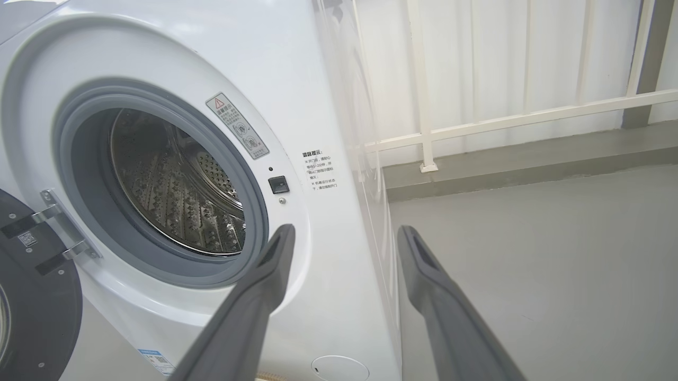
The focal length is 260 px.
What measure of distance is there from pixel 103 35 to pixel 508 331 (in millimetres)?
795

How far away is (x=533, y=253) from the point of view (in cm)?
68.0

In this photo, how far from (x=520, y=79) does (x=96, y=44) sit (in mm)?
1118

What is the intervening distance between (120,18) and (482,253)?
2.844 feet

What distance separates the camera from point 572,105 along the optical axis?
884 millimetres

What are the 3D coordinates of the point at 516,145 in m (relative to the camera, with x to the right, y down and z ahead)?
(0.746, -0.187, 1.054)

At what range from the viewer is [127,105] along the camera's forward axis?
0.960 ft

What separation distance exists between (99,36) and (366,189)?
0.336 metres

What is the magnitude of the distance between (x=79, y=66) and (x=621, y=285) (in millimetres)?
1014

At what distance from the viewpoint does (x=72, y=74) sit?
11.13 inches

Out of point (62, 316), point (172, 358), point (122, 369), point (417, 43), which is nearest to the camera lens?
point (62, 316)

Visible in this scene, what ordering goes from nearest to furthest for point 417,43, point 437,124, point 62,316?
point 62,316
point 417,43
point 437,124

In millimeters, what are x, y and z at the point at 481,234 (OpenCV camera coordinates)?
(453, 136, 802)

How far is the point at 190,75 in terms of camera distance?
264mm

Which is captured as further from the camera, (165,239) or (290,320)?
(165,239)

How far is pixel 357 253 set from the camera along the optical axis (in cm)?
32.0

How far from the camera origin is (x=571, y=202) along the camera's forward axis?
2.658ft

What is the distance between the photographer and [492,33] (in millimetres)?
832

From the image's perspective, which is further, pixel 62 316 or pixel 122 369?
pixel 122 369

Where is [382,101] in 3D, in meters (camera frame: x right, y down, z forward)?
(0.171, -0.338, 0.979)

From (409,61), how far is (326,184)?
31.74 inches

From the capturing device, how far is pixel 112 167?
420 mm

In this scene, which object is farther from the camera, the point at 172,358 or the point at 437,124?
the point at 437,124
